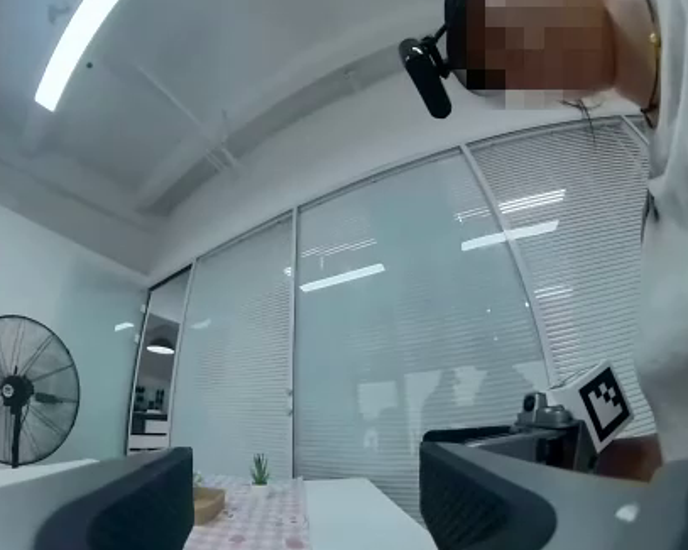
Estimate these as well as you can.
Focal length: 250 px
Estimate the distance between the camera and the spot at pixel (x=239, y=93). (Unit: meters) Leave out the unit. 1.94
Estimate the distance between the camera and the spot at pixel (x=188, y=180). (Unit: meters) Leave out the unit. 2.65
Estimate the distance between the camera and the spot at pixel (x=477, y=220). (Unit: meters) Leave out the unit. 1.15
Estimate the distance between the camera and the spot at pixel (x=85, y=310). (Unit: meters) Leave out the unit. 1.69
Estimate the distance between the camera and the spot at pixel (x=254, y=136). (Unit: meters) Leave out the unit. 2.40
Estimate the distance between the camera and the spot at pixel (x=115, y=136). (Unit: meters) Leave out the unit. 1.92
